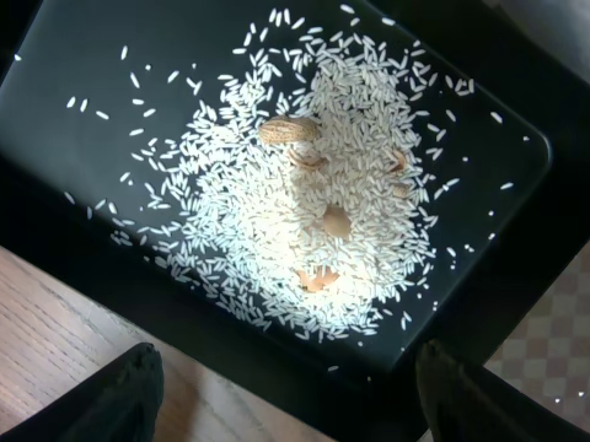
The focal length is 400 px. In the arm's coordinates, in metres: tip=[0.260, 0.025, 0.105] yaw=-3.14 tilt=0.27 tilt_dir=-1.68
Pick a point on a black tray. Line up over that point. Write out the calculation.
Black tray: pixel (579, 135)
Spot straight below the gripper: (278, 246)
Gap right in the image ≈ 0.136 m
Gap up in the image ≈ 0.058 m
Image right, in the arm's axes = (cos(yaw), sin(yaw)) = (cos(-3.14), sin(-3.14)) = (-1.000, -0.002)
Image up, in the arm's axes = (-sin(yaw), cos(yaw)) = (0.002, -1.000)
Move = gap right × image right + gap up × image up = 0.136 × (-1.000, -0.002) + 0.058 × (0.002, -1.000) = (-0.136, -0.058) m
Target = tip + move = (0.260, 0.025) + (-0.136, -0.058) = (0.124, -0.033) m
Length of the move = √((-0.136)² + (-0.058)²) = 0.148 m
Lined up already (within 0.02 m)? 0.148 ≥ 0.02, so no
